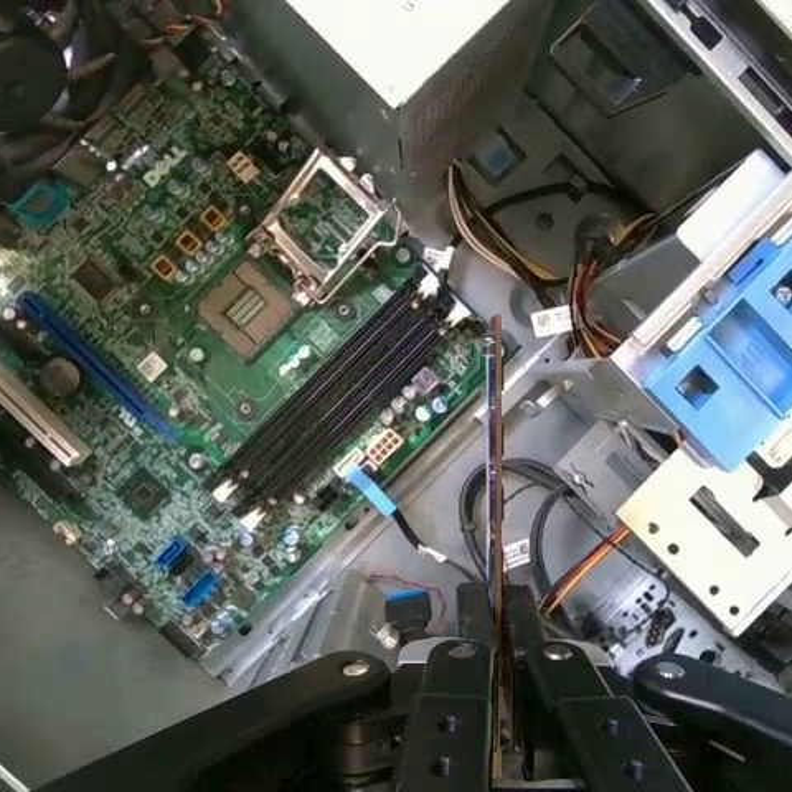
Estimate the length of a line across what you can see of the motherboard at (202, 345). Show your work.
Actual size ≈ 24.8 cm
Endpoints: (30, 503), (372, 191)
Apparent size = sqrt((372 - 30)^2 + (503 - 191)^2) = 463 px
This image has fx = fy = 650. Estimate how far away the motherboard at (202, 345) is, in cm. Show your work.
Depth = focal length * actual size / apparent size = 650 * 24.8 / 463 = 34.8 cm
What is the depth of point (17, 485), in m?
0.350
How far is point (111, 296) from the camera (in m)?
0.347
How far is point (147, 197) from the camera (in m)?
0.347
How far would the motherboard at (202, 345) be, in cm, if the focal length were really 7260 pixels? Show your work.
Depth = focal length * actual size / apparent size = 7260 * 24.8 / 463 = 388.9 cm
